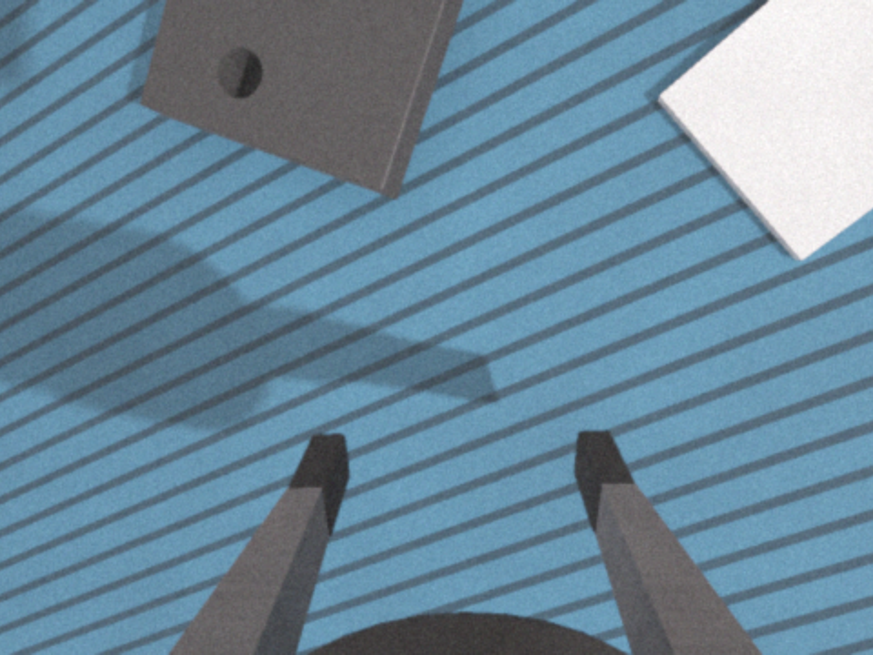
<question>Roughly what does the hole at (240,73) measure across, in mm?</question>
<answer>17</answer>
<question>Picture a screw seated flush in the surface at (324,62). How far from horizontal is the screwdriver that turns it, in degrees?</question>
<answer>90</answer>
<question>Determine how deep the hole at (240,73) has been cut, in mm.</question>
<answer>14</answer>
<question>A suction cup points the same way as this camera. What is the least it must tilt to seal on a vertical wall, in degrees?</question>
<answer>76</answer>
